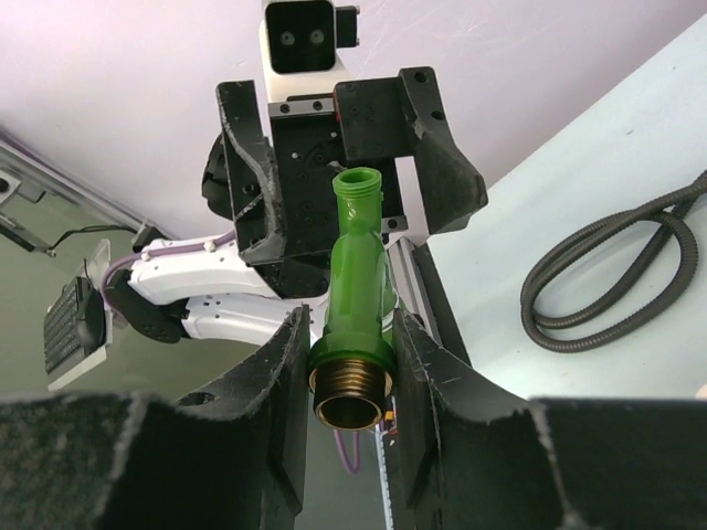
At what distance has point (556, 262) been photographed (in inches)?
20.31

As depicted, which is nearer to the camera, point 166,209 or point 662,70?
point 662,70

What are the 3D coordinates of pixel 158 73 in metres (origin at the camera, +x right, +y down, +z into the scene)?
(-0.288, -0.280, 0.617)

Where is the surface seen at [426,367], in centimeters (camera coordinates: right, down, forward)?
(1.5, 2.1, 9.3)

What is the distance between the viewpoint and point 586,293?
19.07 inches

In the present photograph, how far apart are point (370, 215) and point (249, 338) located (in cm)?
40.5

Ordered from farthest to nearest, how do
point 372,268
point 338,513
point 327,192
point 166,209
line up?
point 166,209 → point 327,192 → point 372,268 → point 338,513

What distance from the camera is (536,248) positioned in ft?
1.89

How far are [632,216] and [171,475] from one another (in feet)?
1.73

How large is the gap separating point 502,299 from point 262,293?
1.046ft

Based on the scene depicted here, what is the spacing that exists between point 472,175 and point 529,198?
497 millimetres

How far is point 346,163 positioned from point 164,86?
499 mm

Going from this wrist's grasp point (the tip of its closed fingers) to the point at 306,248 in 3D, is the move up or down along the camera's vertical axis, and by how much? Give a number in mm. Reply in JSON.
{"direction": "up", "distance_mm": 28}

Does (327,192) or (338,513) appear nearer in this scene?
(338,513)

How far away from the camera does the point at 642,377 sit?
0.40m

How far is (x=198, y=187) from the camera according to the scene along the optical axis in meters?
0.73

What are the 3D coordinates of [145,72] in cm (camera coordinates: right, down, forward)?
(-30.7, -28.1, 61.5)

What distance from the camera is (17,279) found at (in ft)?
2.93

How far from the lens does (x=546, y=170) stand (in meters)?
0.64

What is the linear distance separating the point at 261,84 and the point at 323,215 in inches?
18.28

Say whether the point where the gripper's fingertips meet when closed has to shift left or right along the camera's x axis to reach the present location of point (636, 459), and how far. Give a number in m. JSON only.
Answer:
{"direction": "right", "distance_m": 0.022}

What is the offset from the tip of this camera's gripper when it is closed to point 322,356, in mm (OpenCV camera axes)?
(-7, 4, -50)

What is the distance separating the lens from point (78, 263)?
0.83 meters

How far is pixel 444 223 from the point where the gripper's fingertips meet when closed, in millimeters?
98

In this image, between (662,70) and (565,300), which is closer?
(565,300)

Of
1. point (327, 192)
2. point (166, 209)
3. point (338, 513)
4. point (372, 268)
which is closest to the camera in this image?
point (338, 513)

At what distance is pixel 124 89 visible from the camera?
0.63 m
